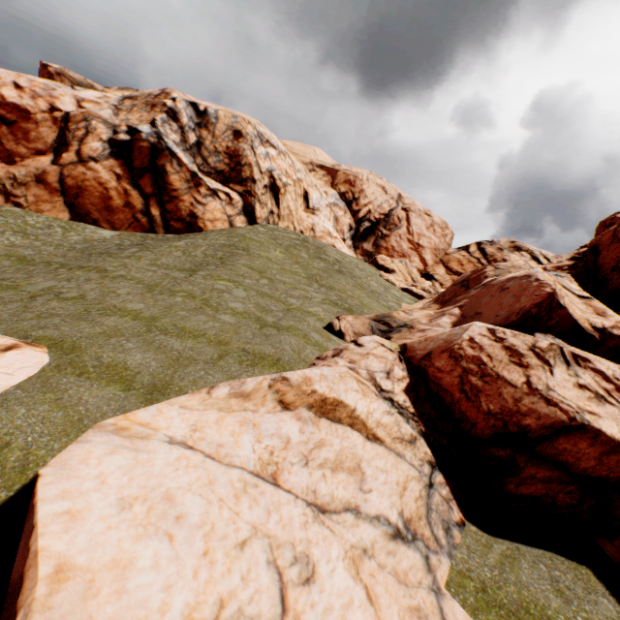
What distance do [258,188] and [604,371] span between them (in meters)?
31.1

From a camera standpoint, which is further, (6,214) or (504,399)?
(6,214)

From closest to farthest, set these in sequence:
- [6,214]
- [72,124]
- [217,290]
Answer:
[217,290] < [6,214] < [72,124]

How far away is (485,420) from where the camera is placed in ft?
28.3

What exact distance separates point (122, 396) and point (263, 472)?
4264 mm

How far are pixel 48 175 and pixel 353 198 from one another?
126 feet

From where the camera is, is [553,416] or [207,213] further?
[207,213]

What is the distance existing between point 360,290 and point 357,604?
68.3 ft

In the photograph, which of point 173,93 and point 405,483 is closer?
point 405,483

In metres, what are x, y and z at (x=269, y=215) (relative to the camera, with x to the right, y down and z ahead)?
(-4.55, -10.68, 35.06)

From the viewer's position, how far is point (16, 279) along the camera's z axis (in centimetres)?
1470

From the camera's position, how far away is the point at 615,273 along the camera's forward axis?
27.2m

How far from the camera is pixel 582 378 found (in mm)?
9016

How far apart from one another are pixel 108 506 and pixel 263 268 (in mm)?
17864

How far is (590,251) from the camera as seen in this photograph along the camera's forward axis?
3080cm

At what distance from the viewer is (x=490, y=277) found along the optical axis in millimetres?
15523

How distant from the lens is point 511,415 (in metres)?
8.41

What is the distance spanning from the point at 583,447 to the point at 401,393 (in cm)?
445

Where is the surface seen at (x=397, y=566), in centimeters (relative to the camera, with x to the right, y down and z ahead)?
(170, 497, 602)

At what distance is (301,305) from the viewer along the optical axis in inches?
674

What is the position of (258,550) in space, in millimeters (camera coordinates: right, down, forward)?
(-807, 3746, 4824)

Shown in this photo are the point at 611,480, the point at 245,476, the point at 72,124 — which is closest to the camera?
the point at 245,476

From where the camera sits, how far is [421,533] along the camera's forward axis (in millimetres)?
6832
